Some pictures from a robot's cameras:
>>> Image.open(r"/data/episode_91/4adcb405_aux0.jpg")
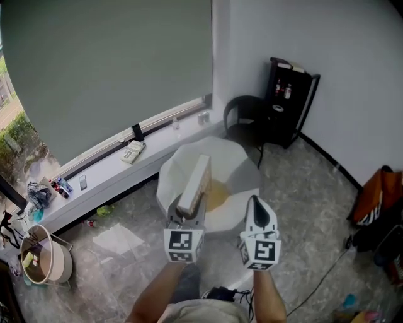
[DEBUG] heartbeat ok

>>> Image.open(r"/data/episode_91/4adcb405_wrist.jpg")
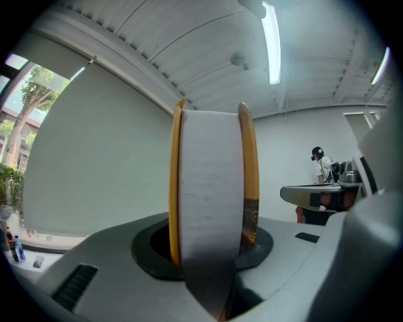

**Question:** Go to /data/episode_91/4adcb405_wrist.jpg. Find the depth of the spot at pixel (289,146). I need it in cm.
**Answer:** 163

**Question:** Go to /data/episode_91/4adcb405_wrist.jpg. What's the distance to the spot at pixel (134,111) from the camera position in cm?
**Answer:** 107

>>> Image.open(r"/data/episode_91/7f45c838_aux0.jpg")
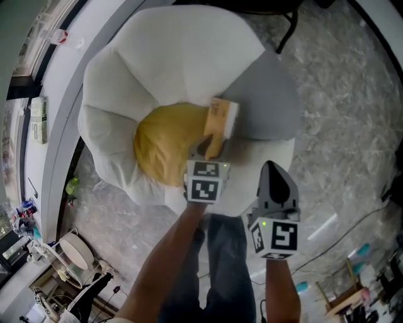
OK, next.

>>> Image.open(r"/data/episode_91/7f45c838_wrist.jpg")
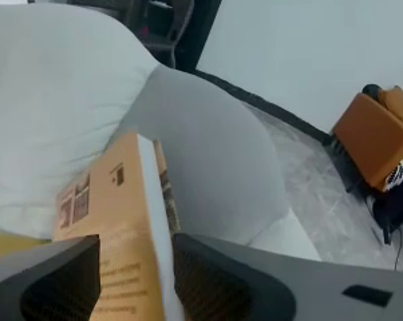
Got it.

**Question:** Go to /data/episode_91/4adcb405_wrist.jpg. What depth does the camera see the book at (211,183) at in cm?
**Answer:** 7

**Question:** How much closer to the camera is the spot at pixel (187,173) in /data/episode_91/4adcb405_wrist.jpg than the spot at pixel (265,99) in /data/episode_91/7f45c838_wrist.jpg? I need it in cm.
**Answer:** 158

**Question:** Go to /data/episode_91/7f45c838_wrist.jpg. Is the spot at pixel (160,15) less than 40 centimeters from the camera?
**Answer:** No

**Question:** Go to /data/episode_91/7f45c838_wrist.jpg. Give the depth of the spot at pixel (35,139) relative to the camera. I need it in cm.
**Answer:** 21

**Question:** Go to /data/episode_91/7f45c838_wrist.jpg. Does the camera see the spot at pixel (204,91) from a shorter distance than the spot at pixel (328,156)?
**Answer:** Yes

